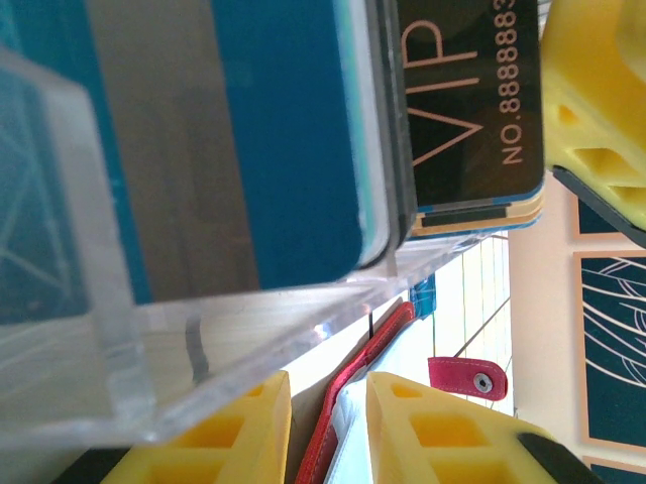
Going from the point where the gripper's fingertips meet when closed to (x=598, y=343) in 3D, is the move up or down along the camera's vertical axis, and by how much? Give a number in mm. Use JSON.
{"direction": "down", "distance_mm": 133}

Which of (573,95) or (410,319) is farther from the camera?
(410,319)

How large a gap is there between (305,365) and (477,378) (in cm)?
12.4

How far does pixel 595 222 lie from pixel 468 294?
1.522 ft

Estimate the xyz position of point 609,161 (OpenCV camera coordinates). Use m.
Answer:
(0.056, -0.016, 0.077)

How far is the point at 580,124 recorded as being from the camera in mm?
68

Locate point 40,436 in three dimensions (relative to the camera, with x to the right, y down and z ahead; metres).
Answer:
(-0.043, 0.029, 0.061)

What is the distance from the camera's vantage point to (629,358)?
2.131 feet

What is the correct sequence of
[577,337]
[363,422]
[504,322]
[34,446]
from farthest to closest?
[577,337] > [504,322] > [363,422] > [34,446]

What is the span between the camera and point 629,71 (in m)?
0.060

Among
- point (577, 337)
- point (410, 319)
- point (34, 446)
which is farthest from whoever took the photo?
point (577, 337)

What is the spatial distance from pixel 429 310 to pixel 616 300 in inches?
23.55

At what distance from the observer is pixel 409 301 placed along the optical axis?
206 mm

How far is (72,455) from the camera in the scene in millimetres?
65

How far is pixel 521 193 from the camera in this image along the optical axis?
71mm

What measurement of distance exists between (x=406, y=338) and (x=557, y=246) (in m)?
0.639

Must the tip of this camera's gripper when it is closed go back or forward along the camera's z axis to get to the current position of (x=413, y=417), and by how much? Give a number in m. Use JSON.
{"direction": "back", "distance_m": 0.025}

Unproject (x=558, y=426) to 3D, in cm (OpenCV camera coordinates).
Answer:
(41.7, 31.8, 69.2)

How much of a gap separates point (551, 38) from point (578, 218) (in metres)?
0.748

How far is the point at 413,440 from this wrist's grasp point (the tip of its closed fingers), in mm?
35

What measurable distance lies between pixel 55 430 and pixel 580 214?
0.797m

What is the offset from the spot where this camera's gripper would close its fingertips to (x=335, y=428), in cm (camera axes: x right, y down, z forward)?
(0.3, 2.5, 3.4)

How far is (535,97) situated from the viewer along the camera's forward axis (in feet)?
0.215

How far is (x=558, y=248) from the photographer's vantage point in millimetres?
697

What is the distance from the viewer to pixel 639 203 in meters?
0.084

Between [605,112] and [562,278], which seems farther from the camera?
[562,278]

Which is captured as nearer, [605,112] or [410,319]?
[605,112]
